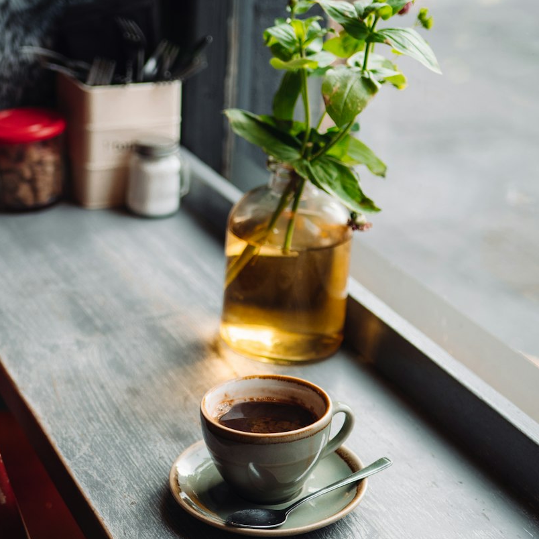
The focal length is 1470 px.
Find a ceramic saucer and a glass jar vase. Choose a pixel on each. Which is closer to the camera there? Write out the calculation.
Ceramic saucer: at (222, 501), depth ≈ 113.9 cm
Glass jar vase: at (286, 272), depth ≈ 130.9 cm
Comparison: 113.9 < 130.9
Closer: ceramic saucer
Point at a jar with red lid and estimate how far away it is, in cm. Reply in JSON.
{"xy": [25, 155], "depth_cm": 160.5}
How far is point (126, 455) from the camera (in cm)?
120.5
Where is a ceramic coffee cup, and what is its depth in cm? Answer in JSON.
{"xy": [270, 448], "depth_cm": 108.7}
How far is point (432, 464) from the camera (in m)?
1.201
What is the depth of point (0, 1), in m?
1.626
